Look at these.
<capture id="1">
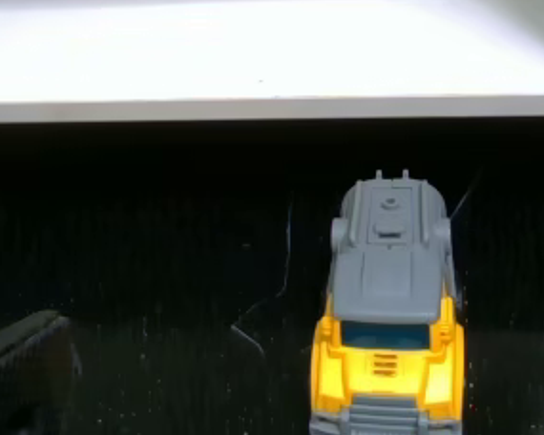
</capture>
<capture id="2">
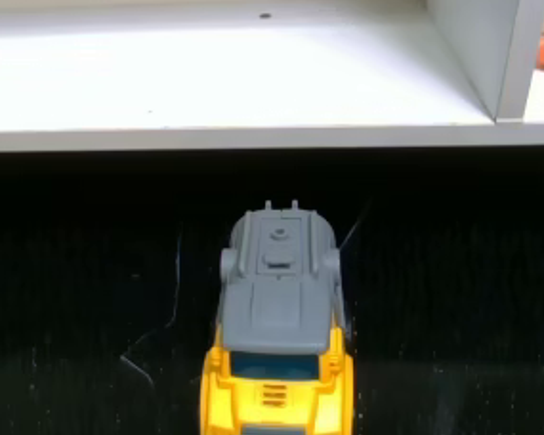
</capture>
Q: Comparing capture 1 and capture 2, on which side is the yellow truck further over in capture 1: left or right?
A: right
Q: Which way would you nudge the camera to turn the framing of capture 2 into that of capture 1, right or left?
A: left
